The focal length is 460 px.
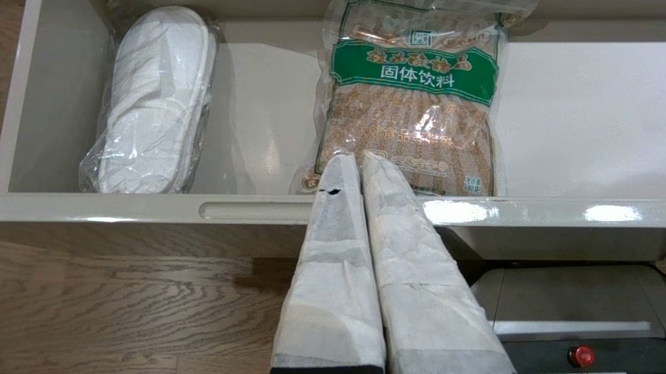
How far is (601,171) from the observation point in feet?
1.831

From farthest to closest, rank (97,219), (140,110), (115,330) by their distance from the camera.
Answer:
(115,330), (140,110), (97,219)

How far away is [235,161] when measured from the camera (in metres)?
0.546

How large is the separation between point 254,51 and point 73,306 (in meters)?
0.645

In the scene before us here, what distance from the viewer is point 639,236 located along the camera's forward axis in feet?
1.121

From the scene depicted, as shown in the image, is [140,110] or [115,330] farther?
[115,330]

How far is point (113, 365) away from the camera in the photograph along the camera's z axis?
84.7 cm

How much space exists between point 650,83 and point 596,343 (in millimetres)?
350

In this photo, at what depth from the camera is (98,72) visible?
1.714 feet

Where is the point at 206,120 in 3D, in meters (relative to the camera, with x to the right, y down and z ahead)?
(-0.156, -0.081, 0.553)

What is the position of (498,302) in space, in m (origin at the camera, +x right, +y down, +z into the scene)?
(0.228, 0.162, 0.649)

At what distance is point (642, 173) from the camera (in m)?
0.558

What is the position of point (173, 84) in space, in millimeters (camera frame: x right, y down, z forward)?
(-176, -112, 496)

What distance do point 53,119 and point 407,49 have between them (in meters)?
0.392

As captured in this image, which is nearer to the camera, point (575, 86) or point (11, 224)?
point (11, 224)

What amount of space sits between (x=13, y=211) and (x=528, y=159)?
1.721 feet

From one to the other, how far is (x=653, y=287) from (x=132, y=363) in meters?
0.872

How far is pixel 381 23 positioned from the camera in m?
0.554

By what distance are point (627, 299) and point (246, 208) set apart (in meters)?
0.594

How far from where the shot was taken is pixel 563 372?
2.076 feet

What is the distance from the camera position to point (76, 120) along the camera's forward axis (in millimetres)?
477

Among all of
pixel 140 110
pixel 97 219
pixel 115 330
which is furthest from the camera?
pixel 115 330

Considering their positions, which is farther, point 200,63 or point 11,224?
point 200,63
